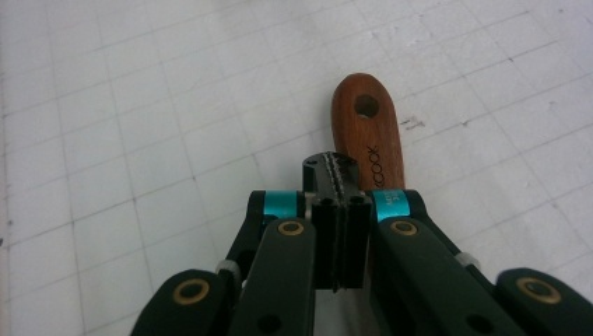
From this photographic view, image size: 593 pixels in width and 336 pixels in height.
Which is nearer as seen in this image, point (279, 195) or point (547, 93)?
point (279, 195)

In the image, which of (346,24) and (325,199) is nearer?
(325,199)

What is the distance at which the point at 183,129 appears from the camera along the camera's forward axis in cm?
12.4

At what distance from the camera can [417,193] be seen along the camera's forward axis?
2.93 inches

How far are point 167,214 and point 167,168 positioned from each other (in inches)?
0.73

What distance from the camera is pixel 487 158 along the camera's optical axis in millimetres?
115

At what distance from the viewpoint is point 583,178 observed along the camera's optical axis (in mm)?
111

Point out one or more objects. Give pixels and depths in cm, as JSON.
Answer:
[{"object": "wooden handle", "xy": [367, 137], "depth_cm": 10.3}]

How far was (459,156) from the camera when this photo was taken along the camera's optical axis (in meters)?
0.116

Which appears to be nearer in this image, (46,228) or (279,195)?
(279,195)

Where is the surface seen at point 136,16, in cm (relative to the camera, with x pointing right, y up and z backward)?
(-7.9, 7.5, -14.9)

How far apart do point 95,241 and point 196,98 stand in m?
0.067

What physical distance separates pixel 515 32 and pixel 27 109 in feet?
0.720

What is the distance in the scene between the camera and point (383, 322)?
6.9cm

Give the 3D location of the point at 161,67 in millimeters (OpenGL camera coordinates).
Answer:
(-61, 45, -136)

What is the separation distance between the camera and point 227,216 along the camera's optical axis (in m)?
0.111

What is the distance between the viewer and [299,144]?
120 mm
